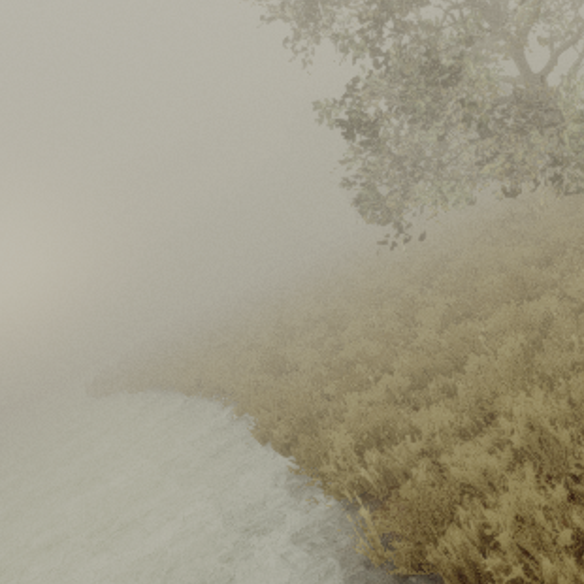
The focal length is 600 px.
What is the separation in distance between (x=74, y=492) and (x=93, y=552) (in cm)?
591

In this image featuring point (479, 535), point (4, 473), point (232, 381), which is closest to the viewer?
point (479, 535)

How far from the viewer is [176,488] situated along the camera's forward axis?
11.9 metres

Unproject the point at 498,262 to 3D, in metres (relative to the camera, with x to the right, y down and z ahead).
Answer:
(4.54, -0.72, 13.05)

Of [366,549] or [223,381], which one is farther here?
[223,381]

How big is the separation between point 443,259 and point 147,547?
10681mm

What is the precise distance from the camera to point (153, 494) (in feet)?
40.8

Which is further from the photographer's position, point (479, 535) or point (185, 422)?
point (185, 422)

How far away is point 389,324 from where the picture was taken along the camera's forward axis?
12184 millimetres

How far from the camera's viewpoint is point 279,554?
716 cm

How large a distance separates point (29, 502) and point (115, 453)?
2541mm

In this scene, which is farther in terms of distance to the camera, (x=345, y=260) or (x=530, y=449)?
(x=345, y=260)

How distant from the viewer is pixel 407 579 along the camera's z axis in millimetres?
5328

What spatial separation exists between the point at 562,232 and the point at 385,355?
14.8 ft

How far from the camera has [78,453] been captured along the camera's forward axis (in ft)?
72.6

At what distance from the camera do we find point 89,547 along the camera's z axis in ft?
37.8

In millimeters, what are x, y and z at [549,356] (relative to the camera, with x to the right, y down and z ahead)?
(3052, 703, 7215)

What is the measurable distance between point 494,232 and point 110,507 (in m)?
11.0

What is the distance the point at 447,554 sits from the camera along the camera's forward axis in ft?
15.2

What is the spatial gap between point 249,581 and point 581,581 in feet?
13.5

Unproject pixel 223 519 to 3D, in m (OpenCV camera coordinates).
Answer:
(-0.91, 3.01, 9.14)

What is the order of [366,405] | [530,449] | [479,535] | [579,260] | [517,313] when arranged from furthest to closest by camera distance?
1. [579,260]
2. [366,405]
3. [517,313]
4. [530,449]
5. [479,535]
